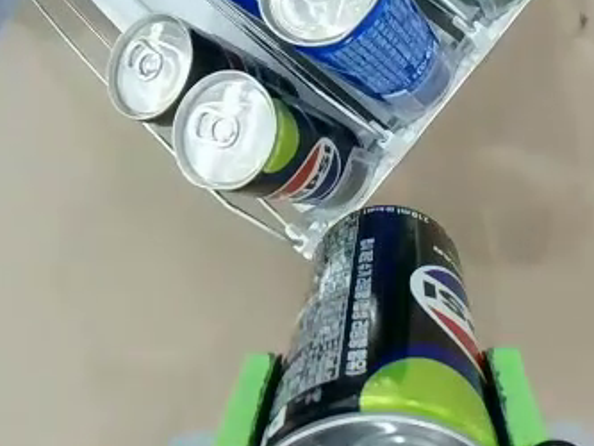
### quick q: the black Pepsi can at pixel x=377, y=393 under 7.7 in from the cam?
yes

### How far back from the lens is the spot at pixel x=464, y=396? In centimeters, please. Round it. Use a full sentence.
The depth of the spot at pixel x=464, y=396 is 11 cm.

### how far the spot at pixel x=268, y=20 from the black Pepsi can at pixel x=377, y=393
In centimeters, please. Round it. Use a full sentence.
distance from the spot at pixel x=268, y=20 to the black Pepsi can at pixel x=377, y=393 is roughly 18 cm

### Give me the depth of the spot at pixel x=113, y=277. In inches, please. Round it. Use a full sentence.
Seen from the camera, the spot at pixel x=113, y=277 lies at a depth of 18 in.

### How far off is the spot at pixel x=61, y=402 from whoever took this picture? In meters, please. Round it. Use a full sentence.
The camera sees the spot at pixel x=61, y=402 at a depth of 0.48 m.

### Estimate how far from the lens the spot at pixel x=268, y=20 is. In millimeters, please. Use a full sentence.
Along the camera's viewing axis, the spot at pixel x=268, y=20 is 244 mm out.

